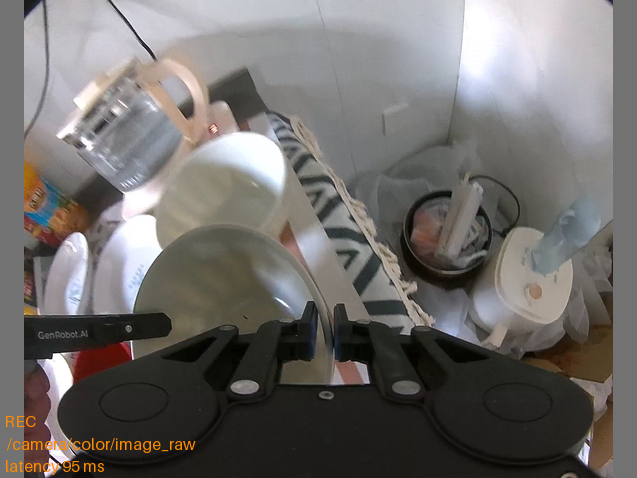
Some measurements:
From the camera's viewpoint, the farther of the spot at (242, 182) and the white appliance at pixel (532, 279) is the white appliance at pixel (532, 279).
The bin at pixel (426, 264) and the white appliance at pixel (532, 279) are 10.4 in apart.
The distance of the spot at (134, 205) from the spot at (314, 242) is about 11.7 in.
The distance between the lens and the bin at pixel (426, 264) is 25.1 in.
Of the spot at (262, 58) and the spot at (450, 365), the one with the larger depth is the spot at (262, 58).
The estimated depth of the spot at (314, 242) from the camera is 10.9 in.
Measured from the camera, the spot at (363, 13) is 15.8 in away.
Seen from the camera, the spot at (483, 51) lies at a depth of 19.1 in.
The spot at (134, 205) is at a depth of 13.6 in.
